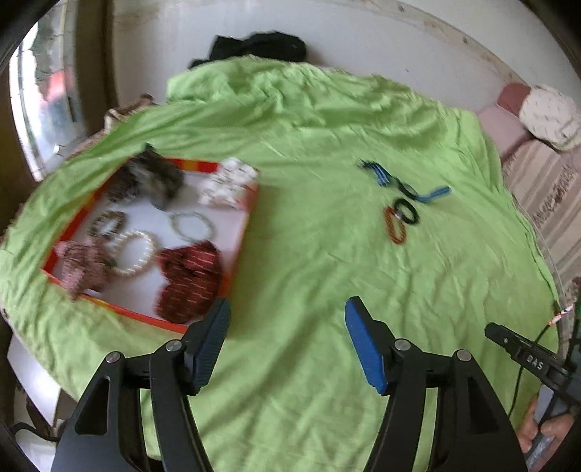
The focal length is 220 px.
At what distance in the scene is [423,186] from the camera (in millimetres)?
441

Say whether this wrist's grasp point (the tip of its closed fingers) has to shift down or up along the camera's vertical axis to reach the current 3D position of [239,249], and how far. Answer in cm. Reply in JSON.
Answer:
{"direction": "up", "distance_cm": 2.6}

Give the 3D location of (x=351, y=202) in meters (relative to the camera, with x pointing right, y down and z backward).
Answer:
(0.103, -0.065, -0.352)

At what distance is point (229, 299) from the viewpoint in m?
0.218

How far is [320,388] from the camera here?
0.550 ft

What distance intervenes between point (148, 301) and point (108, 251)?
0.300 ft

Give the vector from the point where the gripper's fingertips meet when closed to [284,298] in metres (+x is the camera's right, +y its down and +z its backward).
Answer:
(-0.004, 0.024, -0.096)

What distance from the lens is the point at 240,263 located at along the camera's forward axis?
25.1 cm

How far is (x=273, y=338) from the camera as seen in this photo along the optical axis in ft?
0.632

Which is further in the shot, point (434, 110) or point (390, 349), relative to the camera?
point (434, 110)

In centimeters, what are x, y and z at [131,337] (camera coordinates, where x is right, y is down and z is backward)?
(-15.4, 9.4, -16.4)

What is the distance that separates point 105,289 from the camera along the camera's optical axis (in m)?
0.187

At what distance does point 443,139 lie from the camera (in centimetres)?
49.8

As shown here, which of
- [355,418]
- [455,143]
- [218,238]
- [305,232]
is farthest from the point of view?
[455,143]

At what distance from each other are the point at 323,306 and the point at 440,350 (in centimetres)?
15.6

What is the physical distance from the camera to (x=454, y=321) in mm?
221

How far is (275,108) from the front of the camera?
1.725 ft

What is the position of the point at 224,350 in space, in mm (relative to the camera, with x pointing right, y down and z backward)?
(-58, 98, -180)

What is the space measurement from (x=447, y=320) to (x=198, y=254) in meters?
0.309

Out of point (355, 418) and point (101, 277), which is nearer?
point (355, 418)

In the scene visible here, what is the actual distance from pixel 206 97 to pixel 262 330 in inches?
26.29

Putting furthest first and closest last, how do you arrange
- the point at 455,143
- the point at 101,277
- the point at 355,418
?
the point at 455,143, the point at 101,277, the point at 355,418

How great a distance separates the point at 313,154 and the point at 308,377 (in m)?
0.410

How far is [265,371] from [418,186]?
1.564ft

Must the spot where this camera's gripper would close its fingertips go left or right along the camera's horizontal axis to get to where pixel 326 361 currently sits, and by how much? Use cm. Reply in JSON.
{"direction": "right", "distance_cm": 3.5}

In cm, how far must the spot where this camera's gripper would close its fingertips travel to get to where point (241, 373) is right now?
9.4

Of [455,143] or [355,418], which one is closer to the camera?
[355,418]
